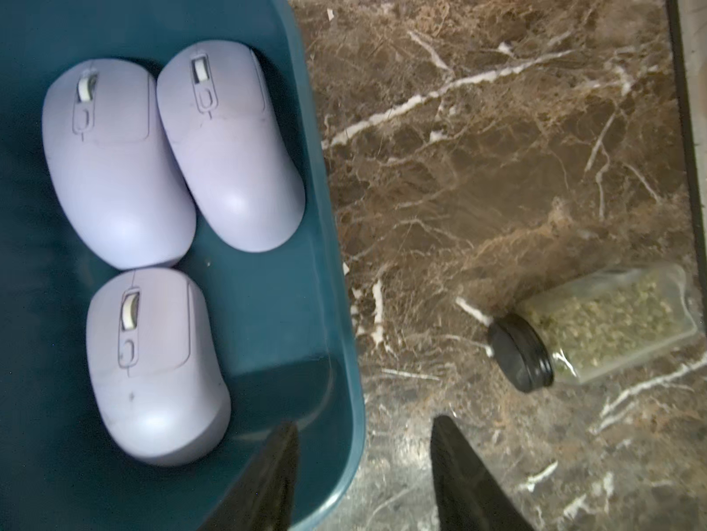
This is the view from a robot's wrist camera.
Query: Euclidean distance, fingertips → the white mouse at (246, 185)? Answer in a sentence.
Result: The Euclidean distance from the gripper fingertips to the white mouse at (246, 185) is 12.7 centimeters.
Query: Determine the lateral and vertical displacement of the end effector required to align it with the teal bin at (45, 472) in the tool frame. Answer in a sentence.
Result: Centering the claw on the teal bin at (45, 472) means moving it 14.7 centimeters to the left and 5.3 centimeters down.
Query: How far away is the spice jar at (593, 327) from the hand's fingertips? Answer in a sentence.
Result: The distance separating the spice jar at (593, 327) from the fingertips is 14.8 centimeters.
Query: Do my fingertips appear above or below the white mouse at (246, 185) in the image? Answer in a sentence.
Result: In the image, the fingertips are below the white mouse at (246, 185).
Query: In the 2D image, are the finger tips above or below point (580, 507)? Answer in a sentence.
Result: In the 2D image, the finger tips are above point (580, 507).
